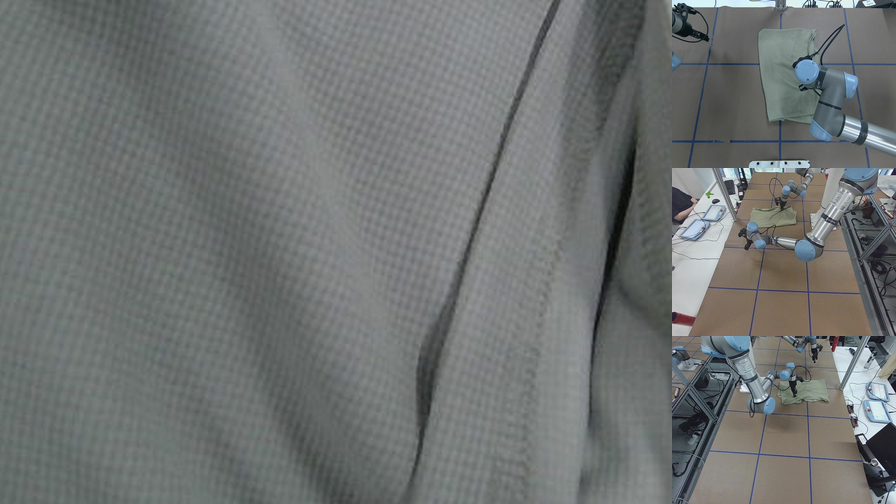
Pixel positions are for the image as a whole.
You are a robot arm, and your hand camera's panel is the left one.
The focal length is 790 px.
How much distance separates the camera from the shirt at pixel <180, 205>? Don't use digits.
sixteen centimetres
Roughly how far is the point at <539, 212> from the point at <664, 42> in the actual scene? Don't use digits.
five centimetres
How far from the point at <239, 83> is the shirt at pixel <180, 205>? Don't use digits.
three centimetres
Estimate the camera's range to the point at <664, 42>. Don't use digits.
eighteen centimetres
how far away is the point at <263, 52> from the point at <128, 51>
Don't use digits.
three centimetres
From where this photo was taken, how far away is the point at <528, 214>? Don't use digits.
eighteen centimetres
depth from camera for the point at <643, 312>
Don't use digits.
eighteen centimetres
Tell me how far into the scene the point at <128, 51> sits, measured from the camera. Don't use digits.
sixteen centimetres
